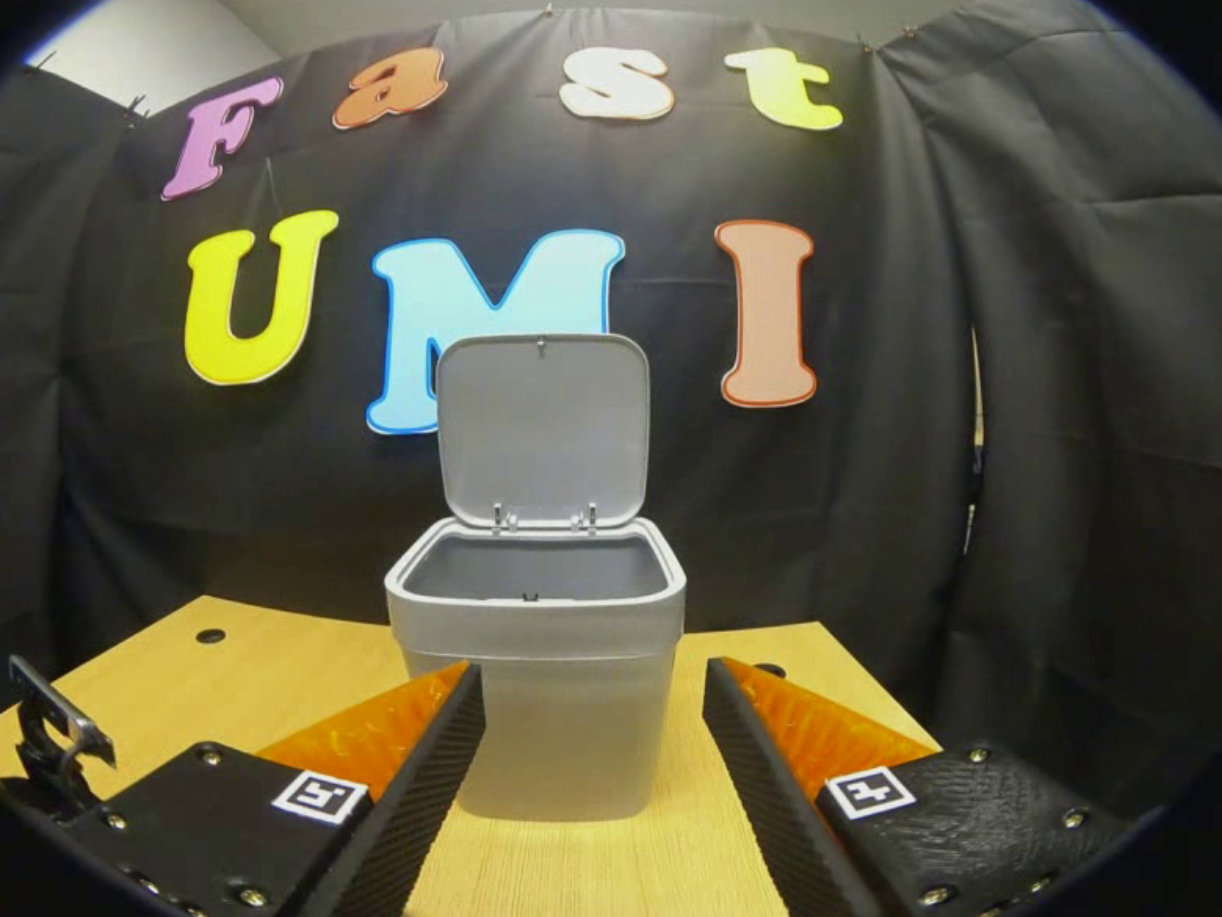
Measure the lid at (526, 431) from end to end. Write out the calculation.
Physical size ≈ 18.7 cm
Opposite edges: (439, 431), (647, 431)
Size in pixels = 647 − 439 = 208 px
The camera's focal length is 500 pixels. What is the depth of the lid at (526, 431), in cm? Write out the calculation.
Distance = focal length × physical size / size in pixels = 500 × 18.7 / 208 = 45.0 cm
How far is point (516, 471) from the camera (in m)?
0.45
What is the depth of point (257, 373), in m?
0.62
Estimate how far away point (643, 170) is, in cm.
60.8
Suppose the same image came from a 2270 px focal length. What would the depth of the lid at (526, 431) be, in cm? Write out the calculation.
Distance = focal length × physical size / size in pixels = 2270 × 18.7 / 208 = 204.1 cm
